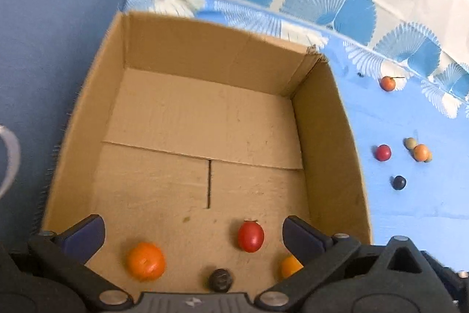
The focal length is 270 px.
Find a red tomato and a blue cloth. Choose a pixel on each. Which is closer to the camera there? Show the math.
Red tomato: pixel (251, 236), depth ≈ 27.3 cm
Blue cloth: pixel (423, 200), depth ≈ 39.9 cm
Depths: 27.3 < 39.9
Closer to the camera: red tomato
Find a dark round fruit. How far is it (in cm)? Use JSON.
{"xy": [220, 279], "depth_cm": 24.2}
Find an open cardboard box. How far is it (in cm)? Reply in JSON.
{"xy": [328, 112], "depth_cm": 31.8}
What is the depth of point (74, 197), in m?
0.231
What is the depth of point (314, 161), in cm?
33.5
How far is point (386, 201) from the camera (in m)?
0.386
